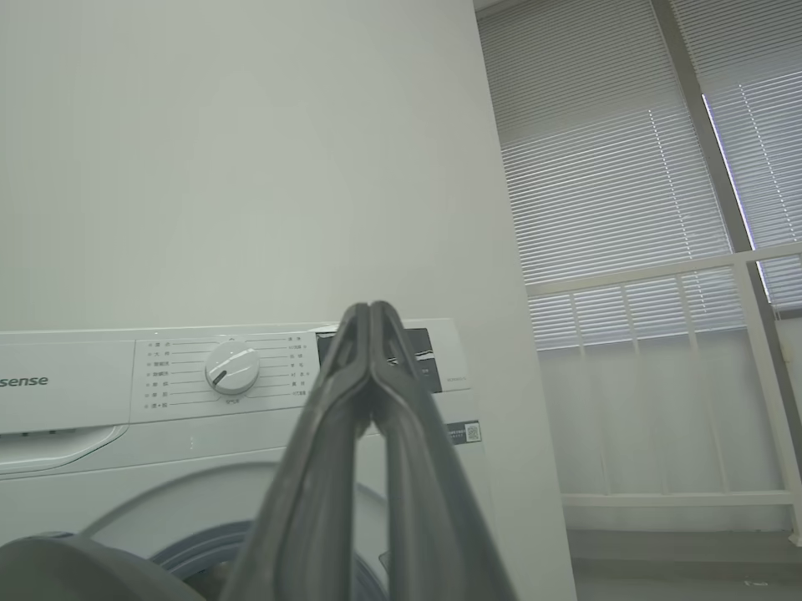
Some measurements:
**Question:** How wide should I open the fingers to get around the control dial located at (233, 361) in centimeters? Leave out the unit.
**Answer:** 5.7

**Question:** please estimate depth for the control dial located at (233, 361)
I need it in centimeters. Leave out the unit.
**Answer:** 45.5

